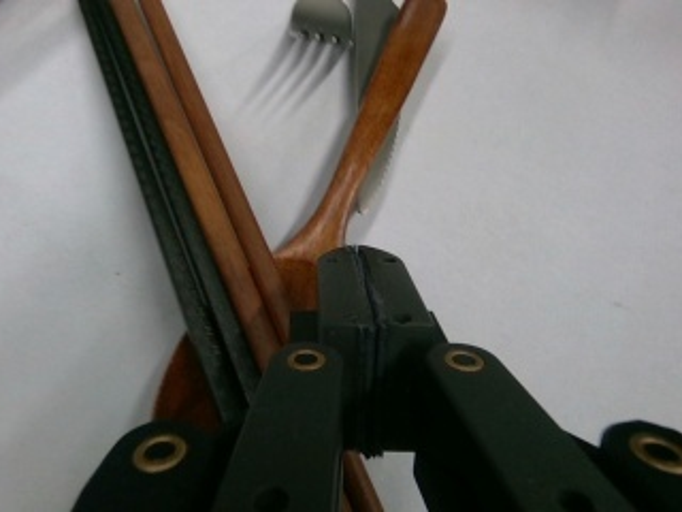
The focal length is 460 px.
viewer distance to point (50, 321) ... 11.8 cm
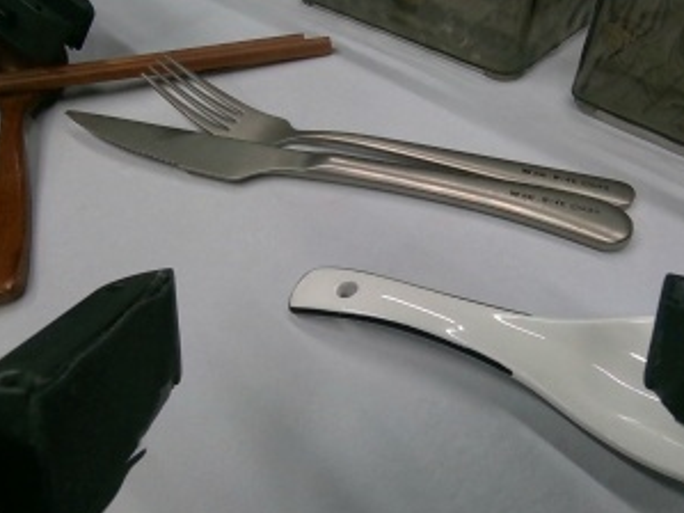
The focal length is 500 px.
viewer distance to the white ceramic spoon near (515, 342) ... 13.2 cm
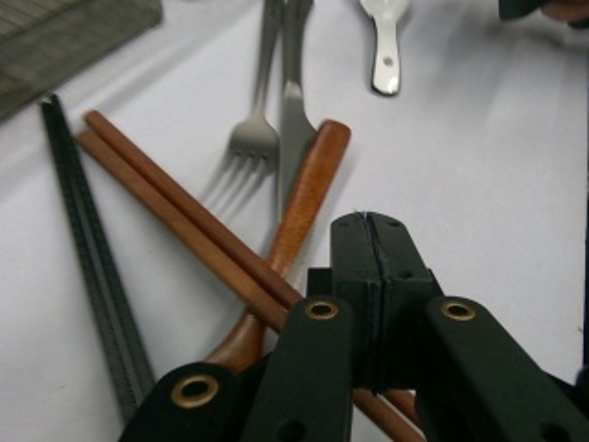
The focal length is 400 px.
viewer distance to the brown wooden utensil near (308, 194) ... 16.8 cm
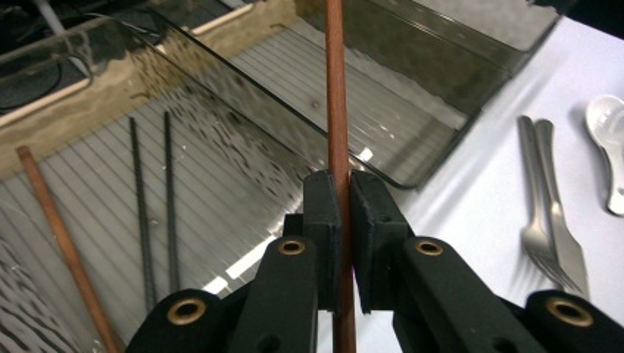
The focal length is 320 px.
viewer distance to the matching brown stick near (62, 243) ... 22.0 cm
